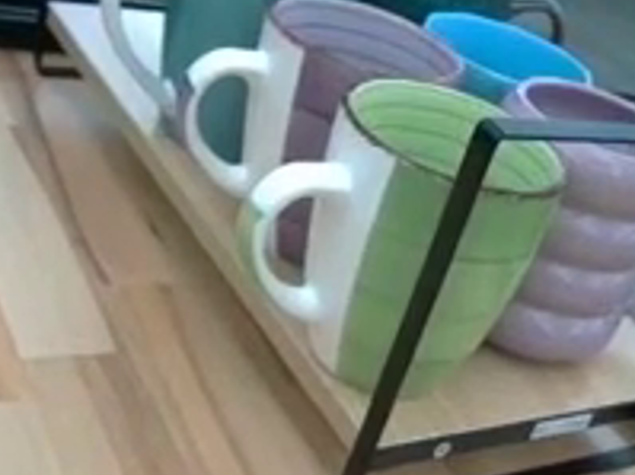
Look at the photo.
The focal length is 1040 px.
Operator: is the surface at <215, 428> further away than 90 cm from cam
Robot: No.
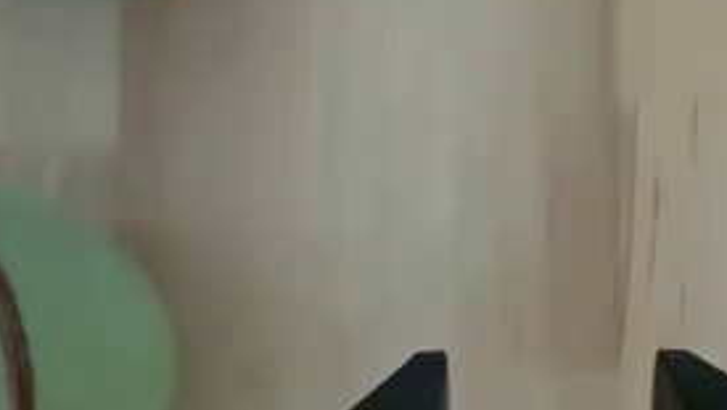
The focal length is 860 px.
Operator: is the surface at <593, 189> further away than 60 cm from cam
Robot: No.
